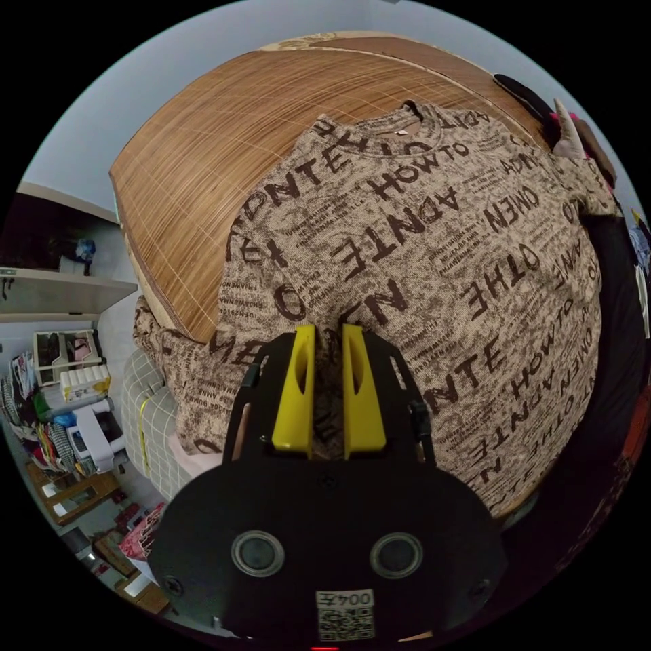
Looking at this photo, what's the depth of pixel (361, 296)?
a. 3.9 inches
b. 14.1 inches
c. 7.4 inches
d. 26.9 inches

c

Looking at this photo, what's the depth of pixel (352, 162)?
a. 30.6 inches
b. 3.6 inches
c. 14.9 inches
d. 7.3 inches

d

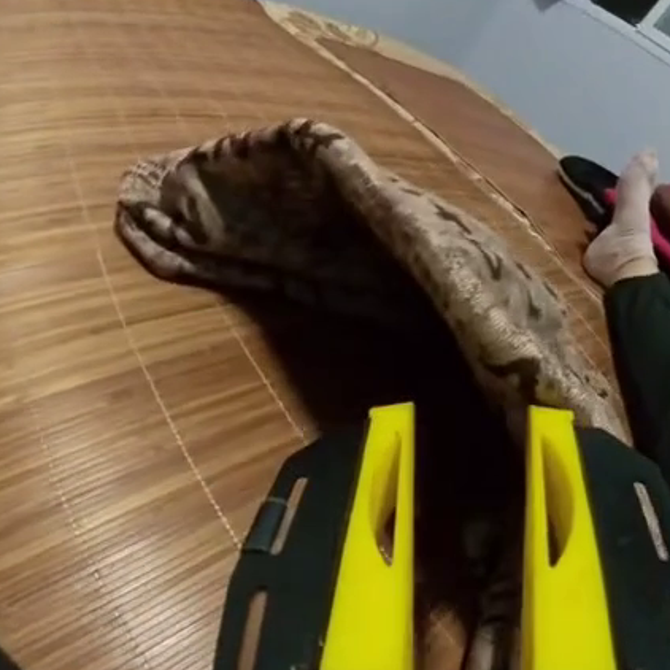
Looking at this photo, what's the depth of pixel (154, 505)?
a. 8.9 inches
b. 4.2 inches

a

Looking at this photo, what's the depth of pixel (567, 27)?
a. 170.2 inches
b. 82.3 inches
c. 118.4 inches
d. 244.8 inches

b

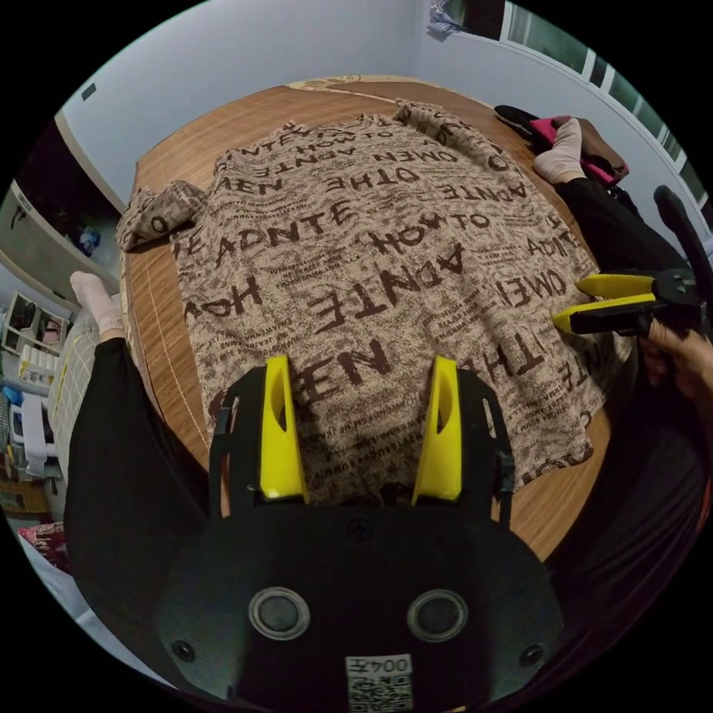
Looking at this photo, what's the depth of pixel (271, 323)?
a. 4.8 inches
b. 8.4 inches

b

Looking at this photo, what's the depth of pixel (495, 317)?
a. 4.7 inches
b. 8.6 inches
c. 2.6 inches
d. 1.4 inches

b

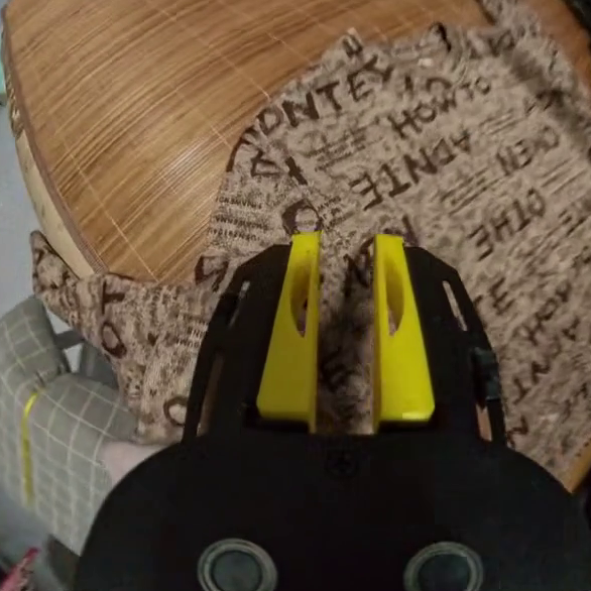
Looking at this photo, what's the depth of pixel (480, 119)?
a. 22.8 inches
b. 10.9 inches
c. 5.2 inches

b

Looking at this photo, what's the depth of pixel (344, 322)?
a. 10.6 inches
b. 19.9 inches

a

